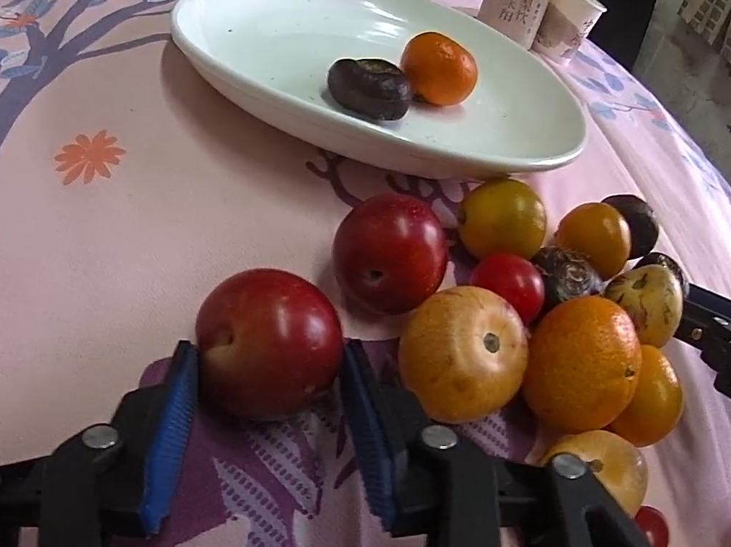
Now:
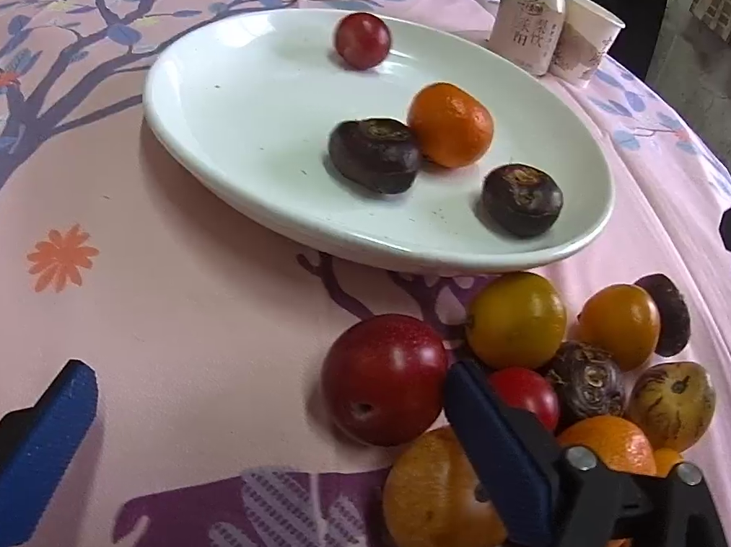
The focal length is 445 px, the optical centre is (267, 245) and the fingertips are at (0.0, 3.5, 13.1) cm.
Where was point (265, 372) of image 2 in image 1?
[282, 252]
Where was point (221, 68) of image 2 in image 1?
[236, 13]
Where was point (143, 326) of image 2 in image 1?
[170, 211]
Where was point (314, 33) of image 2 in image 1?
out of view
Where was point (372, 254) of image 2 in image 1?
[377, 148]
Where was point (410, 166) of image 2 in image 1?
[405, 95]
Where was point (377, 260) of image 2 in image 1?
[381, 156]
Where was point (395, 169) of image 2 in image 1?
[393, 97]
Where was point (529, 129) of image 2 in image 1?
[509, 81]
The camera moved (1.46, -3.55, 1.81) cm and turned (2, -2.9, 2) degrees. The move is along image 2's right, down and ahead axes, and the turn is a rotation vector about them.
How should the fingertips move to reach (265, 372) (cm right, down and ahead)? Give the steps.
In image 1: (282, 252)
Lens distortion: small
Corrected for the turn = (282, 252) rotated by (-2, 2.9, -2) degrees = (305, 267)
Shift in y = 267 - 372 = -105 px
Pixels from centre = 267 - 245 = 22 px
Depth = (focal length * move down - pixels from centre * move ahead) / shift = (445 * (-3.55) - 22 * 1.81) / (-105) = (-1579.75 - 39.82) / (-105) = -1619.57 / (-105) = 15.4 cm
Right of the camera = (x - centre x) * depth / focal length = (265 - 267) * 15.4 / 445 = -0.1 cm
Down from the camera = (y - centre y) * depth / focal length = (372 - 245) * 15.4 / 445 = 4.4 cm
Offset = (right, down, depth) - fingertips = (-0.1, 4.4, 15.4) - (0.0, 3.5, 13.1) = (-0.1, 0.9, 2.3) cm
Between the fingers? no
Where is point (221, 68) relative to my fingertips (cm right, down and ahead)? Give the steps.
In image 1: (236, 13)
Lens distortion: too large to triangulate
Depth by eye ≈ 26.3 cm
Right of the camera ≈ -2.9 cm
Down from the camera ≈ -11.2 cm
Offset = (right, down, depth) - fingertips = (-2.9, -11.2, 26.3) - (0.0, 3.5, 13.1) = (-2.9, -14.7, 13.2) cm
Between the fingers? no
